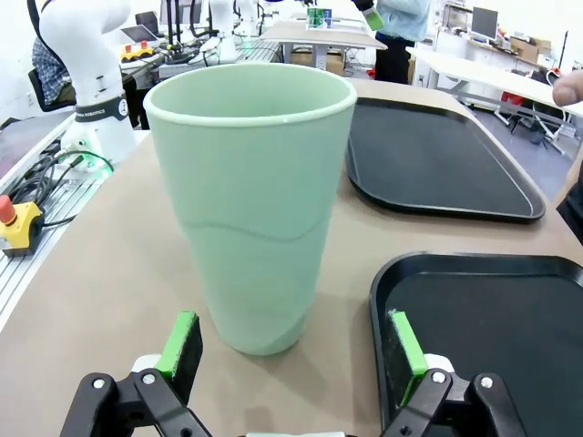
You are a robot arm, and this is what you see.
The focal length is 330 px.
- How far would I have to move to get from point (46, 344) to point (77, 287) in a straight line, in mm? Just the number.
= 60
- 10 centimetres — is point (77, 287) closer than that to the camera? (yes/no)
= No
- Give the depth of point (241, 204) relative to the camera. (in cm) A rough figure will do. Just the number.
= 11
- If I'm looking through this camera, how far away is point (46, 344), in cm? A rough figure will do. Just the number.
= 19
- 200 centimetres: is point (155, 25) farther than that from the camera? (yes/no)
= Yes
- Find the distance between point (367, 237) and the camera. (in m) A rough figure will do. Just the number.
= 0.29
